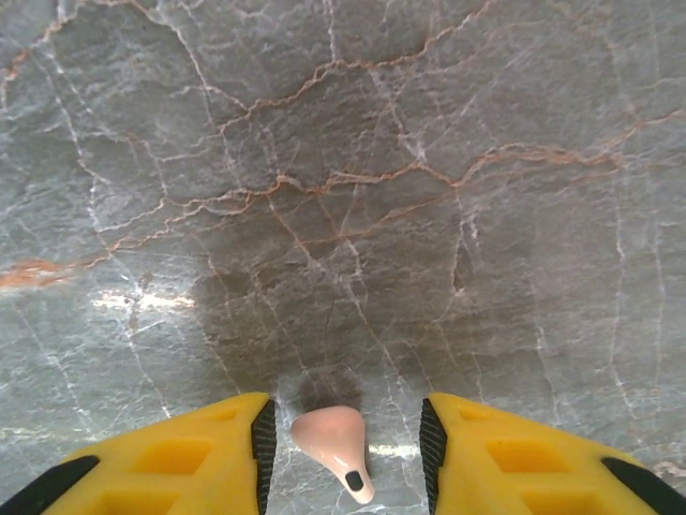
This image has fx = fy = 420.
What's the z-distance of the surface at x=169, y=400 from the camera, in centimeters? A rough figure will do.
around 10 cm
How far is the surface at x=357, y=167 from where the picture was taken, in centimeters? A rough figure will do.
around 8 cm
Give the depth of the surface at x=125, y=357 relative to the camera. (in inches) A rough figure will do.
around 4 in
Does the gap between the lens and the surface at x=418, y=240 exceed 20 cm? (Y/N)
N
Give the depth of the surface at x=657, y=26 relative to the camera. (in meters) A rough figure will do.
around 0.07 m
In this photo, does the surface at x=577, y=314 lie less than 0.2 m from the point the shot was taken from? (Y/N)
Y
